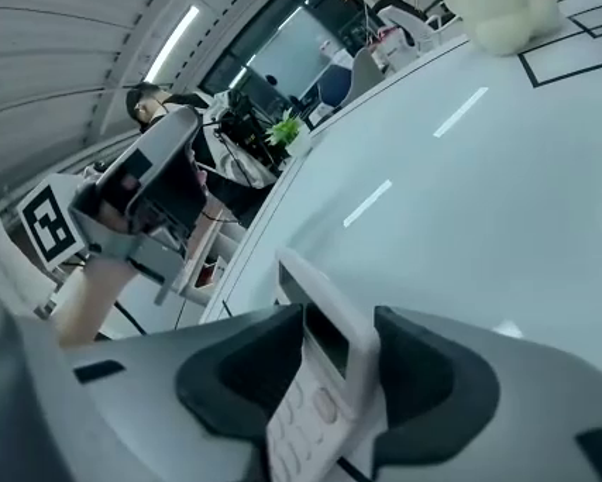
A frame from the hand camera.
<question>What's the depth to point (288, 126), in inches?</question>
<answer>Maybe 15.6 in.</answer>
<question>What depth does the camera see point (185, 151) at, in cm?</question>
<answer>The camera is 17.1 cm from point (185, 151).</answer>
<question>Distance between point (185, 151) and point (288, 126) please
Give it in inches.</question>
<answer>Somewhere around 11.2 in.</answer>
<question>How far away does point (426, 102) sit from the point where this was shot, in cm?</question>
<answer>Approximately 17.1 cm.</answer>
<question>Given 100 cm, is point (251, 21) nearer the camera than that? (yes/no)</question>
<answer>no</answer>
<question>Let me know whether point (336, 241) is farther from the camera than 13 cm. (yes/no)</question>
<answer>yes</answer>
